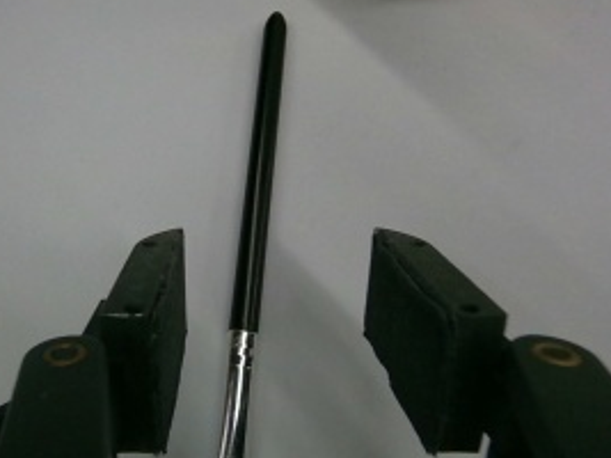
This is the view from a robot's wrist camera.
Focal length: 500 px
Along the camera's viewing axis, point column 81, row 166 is 13.6 cm out.
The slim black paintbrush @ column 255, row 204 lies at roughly 13.8 cm from the camera.
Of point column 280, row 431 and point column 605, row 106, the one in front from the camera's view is point column 280, row 431.
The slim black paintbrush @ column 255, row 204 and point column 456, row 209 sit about 5.9 cm from each other.
